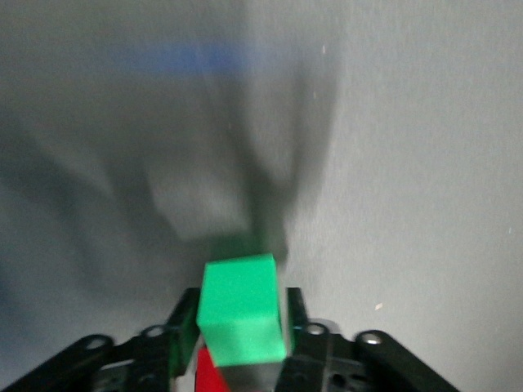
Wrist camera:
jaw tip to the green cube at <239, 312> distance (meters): 0.039
